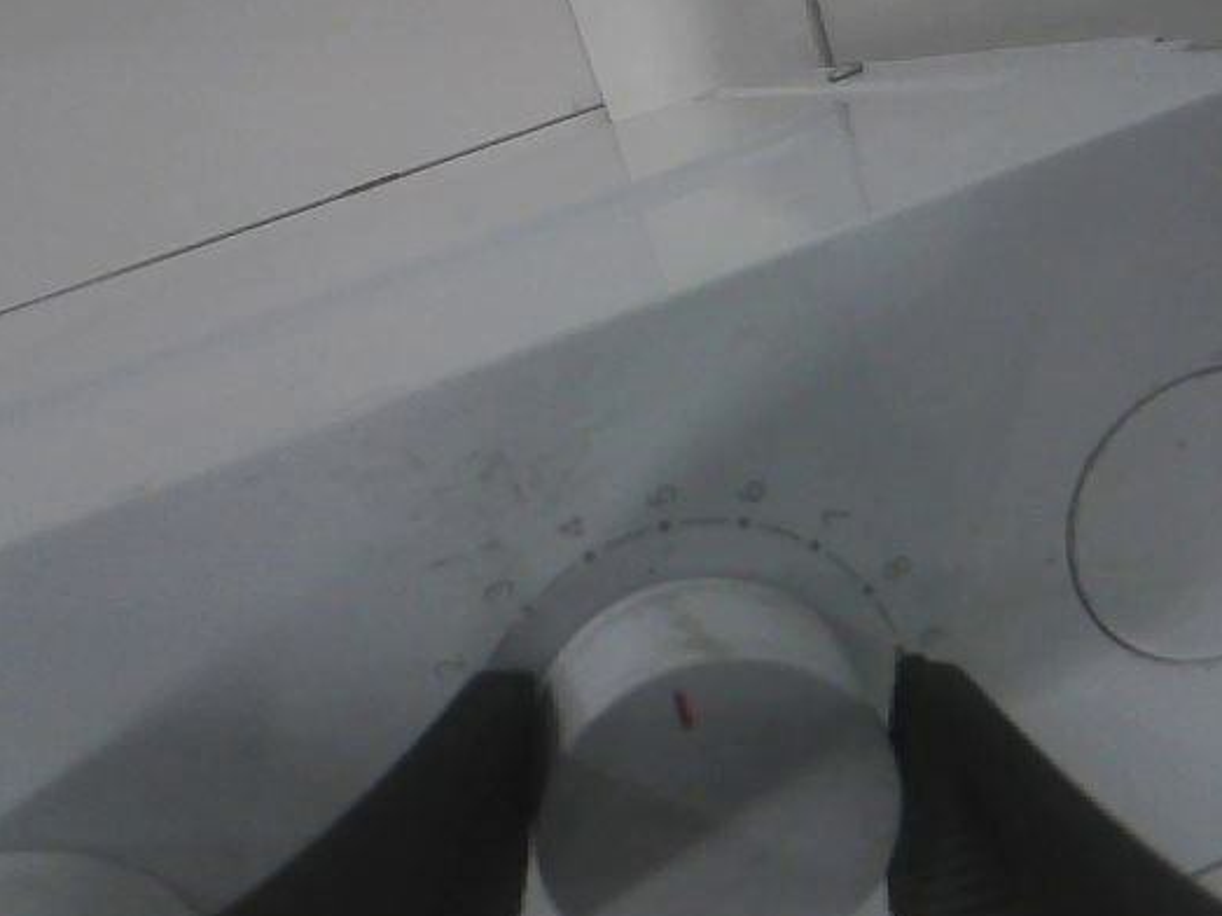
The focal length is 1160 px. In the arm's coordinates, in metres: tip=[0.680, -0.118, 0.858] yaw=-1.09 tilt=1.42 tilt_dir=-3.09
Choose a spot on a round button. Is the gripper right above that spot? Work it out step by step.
Round button: pixel (1211, 512)
Going straight down, the gripper lands at: (707, 759)
Offset right in the image ≈ -0.006 m, ignoring height (the point only appears right of the landing spot because of the viewpoint)
Offset up in the image ≈ -0.011 m, ignoring height (the point only appears above the landing spot because of the viewpoint)
Image right, in the arm's axes = (cos(yaw), sin(yaw)) = (cos(-1.09), sin(-1.09)) = (0.462, -0.887)
Image up, in the arm's axes = (-sin(yaw), cos(yaw)) = (0.887, 0.462)
Move = offset right * image right + offset up * image up = -0.006 * (0.462, -0.887) + (-0.011) * (0.887, 0.462) = (-0.013, 0.000) m
Goal = tip + move = (0.680, -0.118) + (-0.013, 0.000) = (0.667, -0.118) m
Distance to move = sqrt((-0.013)^2 + 0.000^2) = 0.013 m
Lined up (within 0.02 m)? 0.013 < 0.02, so yes
